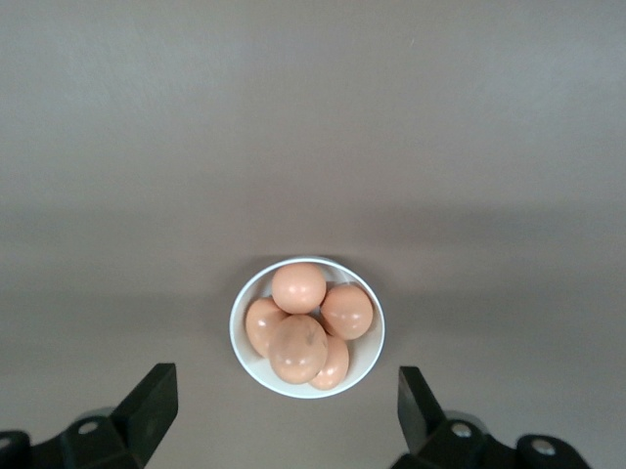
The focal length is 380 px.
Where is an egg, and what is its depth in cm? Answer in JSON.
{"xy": [298, 344], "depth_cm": 25.3}
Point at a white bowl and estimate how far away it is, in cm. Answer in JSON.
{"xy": [364, 349], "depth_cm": 30.5}
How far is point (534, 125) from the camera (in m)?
0.294
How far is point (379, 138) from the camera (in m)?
0.298
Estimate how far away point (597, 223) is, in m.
0.312
